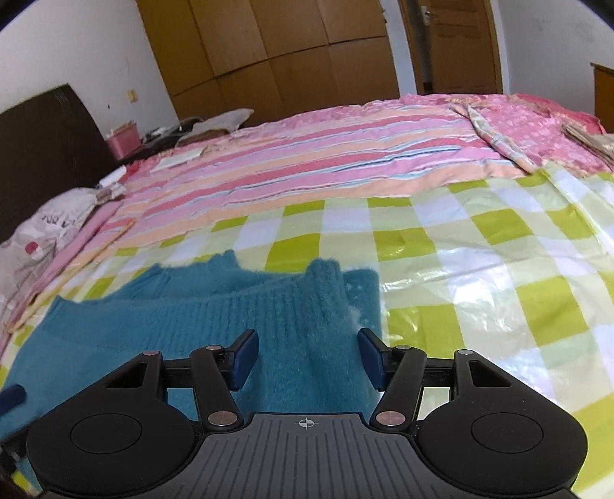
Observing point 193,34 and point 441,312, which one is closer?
point 441,312

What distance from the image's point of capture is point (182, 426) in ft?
0.169

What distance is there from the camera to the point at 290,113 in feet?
6.035

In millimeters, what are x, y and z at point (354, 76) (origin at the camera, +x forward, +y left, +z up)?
(1624, -320, 1291)

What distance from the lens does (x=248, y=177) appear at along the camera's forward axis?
538 millimetres

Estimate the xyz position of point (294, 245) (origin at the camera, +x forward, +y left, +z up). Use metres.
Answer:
(0.300, 0.014, 0.021)

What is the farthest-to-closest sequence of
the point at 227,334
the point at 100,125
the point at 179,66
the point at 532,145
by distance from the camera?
1. the point at 179,66
2. the point at 100,125
3. the point at 532,145
4. the point at 227,334

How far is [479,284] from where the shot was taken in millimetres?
201

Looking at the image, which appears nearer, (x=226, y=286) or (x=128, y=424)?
(x=128, y=424)

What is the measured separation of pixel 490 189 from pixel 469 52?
246.5cm

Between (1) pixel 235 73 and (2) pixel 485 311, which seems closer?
(2) pixel 485 311

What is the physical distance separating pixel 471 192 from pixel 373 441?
33.8cm

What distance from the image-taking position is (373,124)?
2.001 ft

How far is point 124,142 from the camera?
116.8 cm

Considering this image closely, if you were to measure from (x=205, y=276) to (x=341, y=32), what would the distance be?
194.4cm

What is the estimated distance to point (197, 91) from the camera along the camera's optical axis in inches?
68.22

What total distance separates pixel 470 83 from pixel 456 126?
215.0 centimetres

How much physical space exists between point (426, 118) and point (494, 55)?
234.2 centimetres

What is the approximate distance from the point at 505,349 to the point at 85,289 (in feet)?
1.834

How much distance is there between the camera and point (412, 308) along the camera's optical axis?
8.10 inches

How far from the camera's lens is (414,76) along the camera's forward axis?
193.6 cm

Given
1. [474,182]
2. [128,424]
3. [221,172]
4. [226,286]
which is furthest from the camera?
[221,172]

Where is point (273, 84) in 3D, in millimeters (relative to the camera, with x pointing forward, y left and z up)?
(1695, 239, 1258)
